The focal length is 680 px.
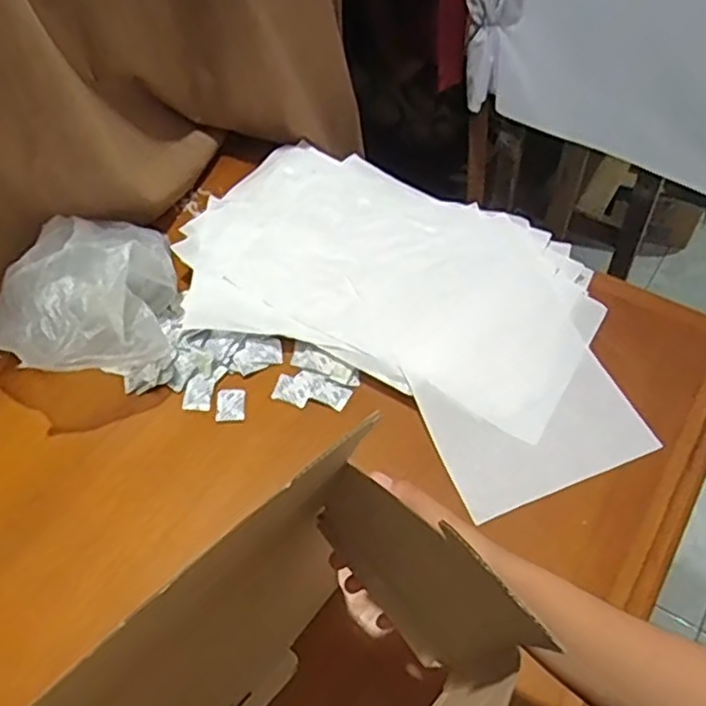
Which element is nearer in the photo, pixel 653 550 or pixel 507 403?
pixel 653 550

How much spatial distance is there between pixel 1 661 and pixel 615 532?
1.768ft

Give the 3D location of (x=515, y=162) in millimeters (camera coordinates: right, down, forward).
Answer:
(380, -444, 1592)

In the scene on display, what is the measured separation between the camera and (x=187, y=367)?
2.432 ft

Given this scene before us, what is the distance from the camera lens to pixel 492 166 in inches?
65.01

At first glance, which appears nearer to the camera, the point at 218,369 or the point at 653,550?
the point at 653,550

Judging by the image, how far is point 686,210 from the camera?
166.7 centimetres

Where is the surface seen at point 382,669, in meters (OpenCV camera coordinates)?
(0.025, 0.264, 0.558)

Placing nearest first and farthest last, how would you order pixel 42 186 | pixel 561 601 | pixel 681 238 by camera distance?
pixel 561 601
pixel 42 186
pixel 681 238

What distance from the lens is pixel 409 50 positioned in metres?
1.719

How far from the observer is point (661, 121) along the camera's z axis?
1.038 metres

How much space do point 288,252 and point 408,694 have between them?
506 mm

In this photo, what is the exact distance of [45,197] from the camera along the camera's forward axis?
28.37 inches

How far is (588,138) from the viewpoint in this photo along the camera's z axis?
124.2 centimetres

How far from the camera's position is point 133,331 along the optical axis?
690mm

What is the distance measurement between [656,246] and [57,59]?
1.547 metres

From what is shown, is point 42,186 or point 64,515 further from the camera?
point 42,186

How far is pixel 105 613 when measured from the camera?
1.906ft

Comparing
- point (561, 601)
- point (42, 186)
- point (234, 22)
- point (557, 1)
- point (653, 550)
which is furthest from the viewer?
point (557, 1)

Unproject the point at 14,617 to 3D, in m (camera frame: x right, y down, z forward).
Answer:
(-0.287, 0.225, 0.584)

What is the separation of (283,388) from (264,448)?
75 millimetres

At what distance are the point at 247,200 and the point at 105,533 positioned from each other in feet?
1.444

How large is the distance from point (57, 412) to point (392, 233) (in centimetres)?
43.5
